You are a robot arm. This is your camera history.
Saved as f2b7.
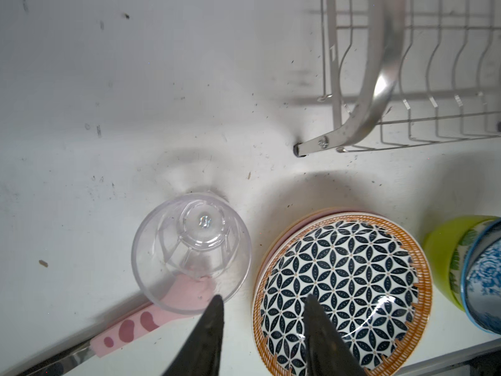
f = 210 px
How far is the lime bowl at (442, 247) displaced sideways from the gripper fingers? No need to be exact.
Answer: right by 217 millimeters
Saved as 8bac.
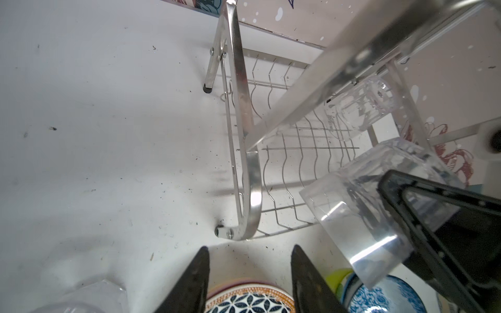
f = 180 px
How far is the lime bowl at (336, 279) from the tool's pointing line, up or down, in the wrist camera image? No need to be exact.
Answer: down by 182 millimeters
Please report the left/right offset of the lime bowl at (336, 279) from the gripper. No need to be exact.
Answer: right by 128 millimeters
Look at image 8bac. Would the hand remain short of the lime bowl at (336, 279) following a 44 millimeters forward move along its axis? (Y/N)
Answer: Y
